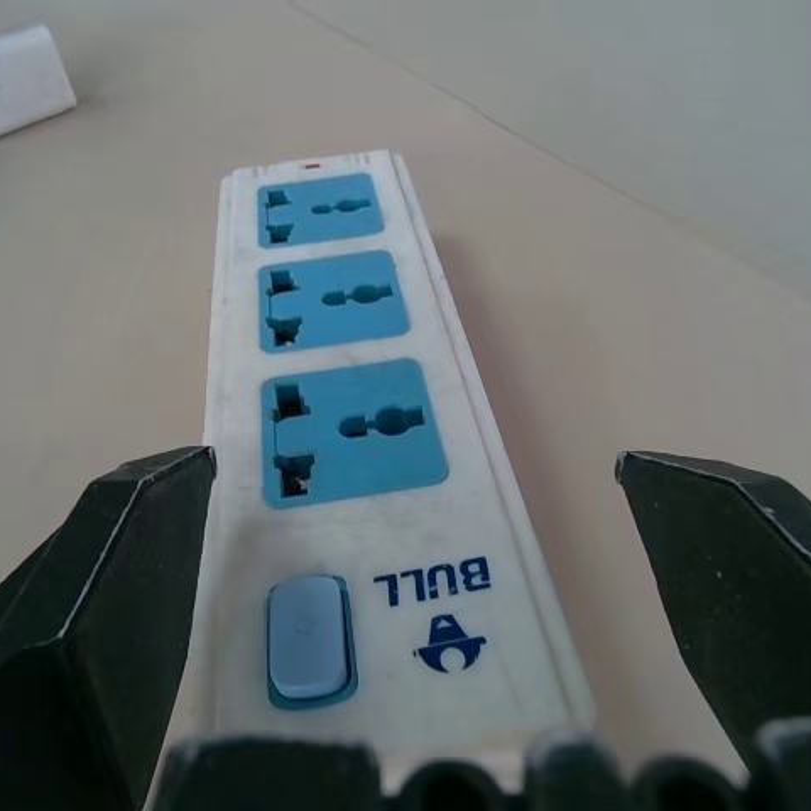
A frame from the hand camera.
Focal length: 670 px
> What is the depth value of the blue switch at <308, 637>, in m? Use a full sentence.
The blue switch at <308, 637> lies at roughly 0.095 meters from the camera.
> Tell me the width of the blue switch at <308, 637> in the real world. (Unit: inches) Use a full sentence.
A gripper closing on the blue switch at <308, 637> needs an opening of about 0.5 inches.
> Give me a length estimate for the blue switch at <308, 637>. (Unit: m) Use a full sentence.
The overall length of the blue switch at <308, 637> works out to 0.019 meters.
